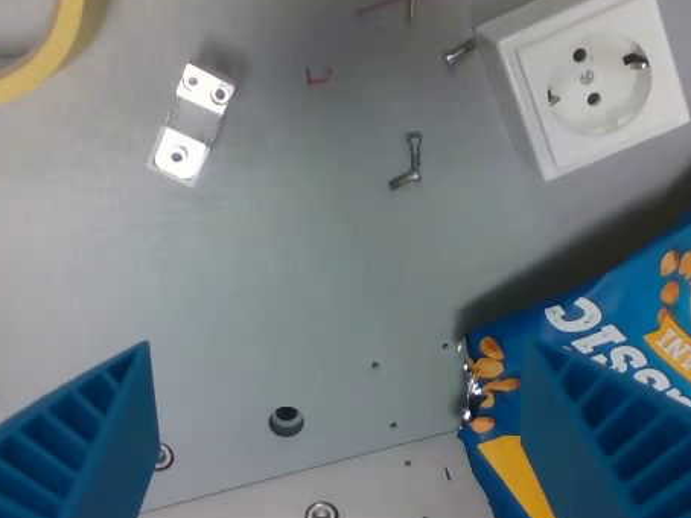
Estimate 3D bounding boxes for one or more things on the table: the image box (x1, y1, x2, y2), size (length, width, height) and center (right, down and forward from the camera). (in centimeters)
metal bracket: [148, 64, 236, 186]; [5.2, 2.2, 2.9]; [-6.6, -5.9, 40.2] cm

